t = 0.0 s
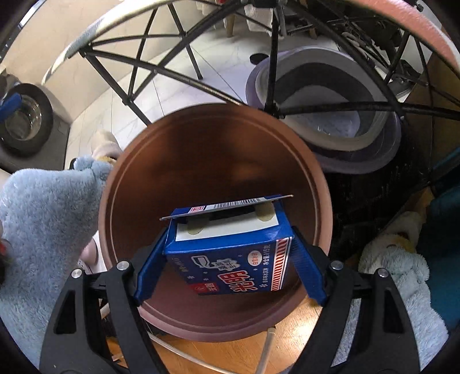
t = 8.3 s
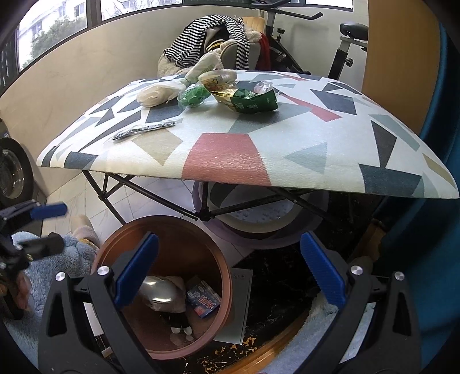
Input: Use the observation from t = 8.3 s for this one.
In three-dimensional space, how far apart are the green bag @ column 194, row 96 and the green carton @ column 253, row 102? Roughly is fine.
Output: About 10 cm apart.
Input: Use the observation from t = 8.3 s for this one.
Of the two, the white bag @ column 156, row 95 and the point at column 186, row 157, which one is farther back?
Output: the white bag @ column 156, row 95
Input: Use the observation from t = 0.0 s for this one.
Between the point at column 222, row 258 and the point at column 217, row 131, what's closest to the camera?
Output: That would be the point at column 222, row 258.
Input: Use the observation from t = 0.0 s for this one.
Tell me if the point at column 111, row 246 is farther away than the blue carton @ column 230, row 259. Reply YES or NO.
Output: YES
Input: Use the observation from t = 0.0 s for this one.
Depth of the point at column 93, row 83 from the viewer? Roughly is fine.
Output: Depth: 81 cm.
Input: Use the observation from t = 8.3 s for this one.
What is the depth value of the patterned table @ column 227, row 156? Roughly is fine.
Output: It's about 17 cm away.
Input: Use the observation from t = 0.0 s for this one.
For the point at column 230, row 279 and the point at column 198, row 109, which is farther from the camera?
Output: That would be the point at column 198, row 109.
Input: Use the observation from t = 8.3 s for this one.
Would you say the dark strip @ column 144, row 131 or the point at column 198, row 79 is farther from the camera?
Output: I think the point at column 198, row 79.
